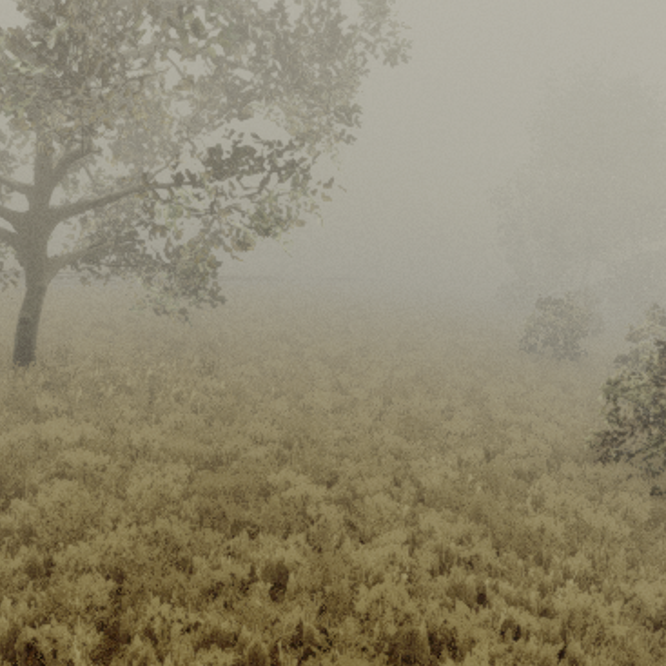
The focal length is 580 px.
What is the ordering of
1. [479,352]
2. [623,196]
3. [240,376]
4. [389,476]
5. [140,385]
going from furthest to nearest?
[623,196] → [479,352] → [240,376] → [140,385] → [389,476]

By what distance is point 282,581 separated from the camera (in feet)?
22.0

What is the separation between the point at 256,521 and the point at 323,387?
25.7ft

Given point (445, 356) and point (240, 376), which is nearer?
point (240, 376)

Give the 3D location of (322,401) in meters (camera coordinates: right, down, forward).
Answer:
(-0.23, 1.53, 12.85)

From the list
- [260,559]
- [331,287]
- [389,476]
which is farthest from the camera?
[331,287]

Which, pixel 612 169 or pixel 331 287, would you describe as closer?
pixel 612 169

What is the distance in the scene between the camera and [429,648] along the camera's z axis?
5549 mm

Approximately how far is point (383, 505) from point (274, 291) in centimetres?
3451

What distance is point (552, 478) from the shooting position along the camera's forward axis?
1057 centimetres

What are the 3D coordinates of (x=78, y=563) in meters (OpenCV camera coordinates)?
(-2.68, 2.43, 6.21)

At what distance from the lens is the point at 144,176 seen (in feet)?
34.7

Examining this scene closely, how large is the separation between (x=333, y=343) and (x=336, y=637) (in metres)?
15.1

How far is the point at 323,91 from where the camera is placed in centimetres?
1533

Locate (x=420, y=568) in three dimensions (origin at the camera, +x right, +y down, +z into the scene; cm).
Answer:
(103, 279, 688)

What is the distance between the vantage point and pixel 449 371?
62.4 feet

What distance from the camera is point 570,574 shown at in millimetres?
7253

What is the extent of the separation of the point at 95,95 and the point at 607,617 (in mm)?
15497

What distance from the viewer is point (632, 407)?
10350 mm

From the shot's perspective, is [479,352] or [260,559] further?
[479,352]

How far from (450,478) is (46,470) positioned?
6.06 metres

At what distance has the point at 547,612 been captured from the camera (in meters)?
6.42
